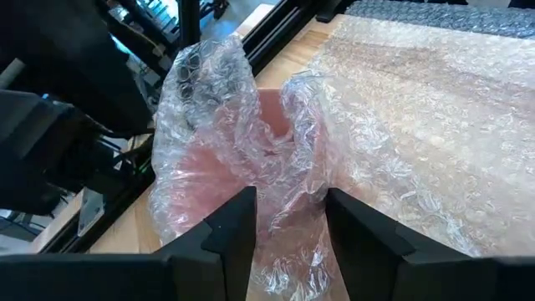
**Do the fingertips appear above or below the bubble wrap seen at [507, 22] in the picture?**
below

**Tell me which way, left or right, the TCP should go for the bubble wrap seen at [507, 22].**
right

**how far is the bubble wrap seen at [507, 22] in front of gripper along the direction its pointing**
about 11.9 centimetres

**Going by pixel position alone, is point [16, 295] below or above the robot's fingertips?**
below

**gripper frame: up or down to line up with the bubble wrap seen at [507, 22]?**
up

